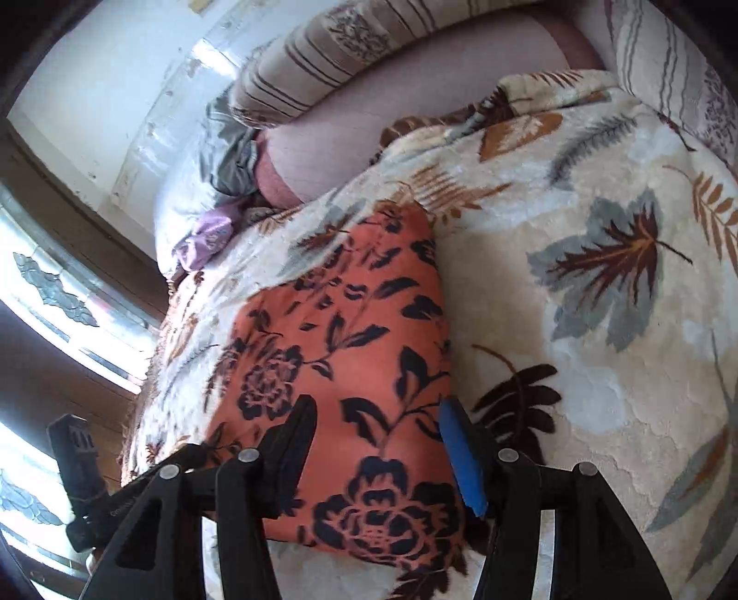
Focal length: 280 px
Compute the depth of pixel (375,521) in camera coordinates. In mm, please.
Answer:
108 mm
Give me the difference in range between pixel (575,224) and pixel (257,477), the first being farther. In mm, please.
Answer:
98 mm
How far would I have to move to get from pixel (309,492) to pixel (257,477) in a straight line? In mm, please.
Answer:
78 mm
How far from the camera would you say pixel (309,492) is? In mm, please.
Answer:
132 mm
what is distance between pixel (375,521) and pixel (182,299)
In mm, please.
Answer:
827 mm
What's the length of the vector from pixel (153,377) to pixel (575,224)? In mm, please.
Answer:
871 mm
